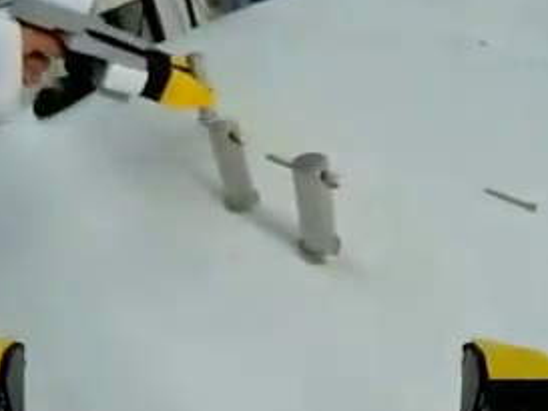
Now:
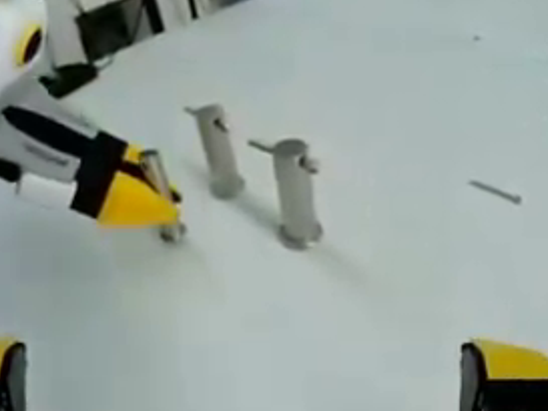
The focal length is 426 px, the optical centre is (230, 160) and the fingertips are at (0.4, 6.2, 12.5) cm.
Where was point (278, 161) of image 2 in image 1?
[297, 175]
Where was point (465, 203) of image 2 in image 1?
[477, 211]
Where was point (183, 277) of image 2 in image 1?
[195, 288]
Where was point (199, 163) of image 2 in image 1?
[212, 176]
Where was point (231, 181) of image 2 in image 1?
[245, 194]
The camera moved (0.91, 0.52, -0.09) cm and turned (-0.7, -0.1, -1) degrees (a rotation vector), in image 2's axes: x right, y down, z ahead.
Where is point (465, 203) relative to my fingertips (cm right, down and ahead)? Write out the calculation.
In image 1: (477, 211)
Lens distortion: too large to triangulate
Depth ≈ 24.6 cm
Right of the camera ≈ 15.3 cm
Down from the camera ≈ 2.8 cm
From the fingertips = (right, down, depth) - fingertips = (15.3, 2.8, 24.6) - (0.4, 6.2, 12.5) = (14.9, -3.4, 12.1) cm
Would the fingertips close on that exact spot? no
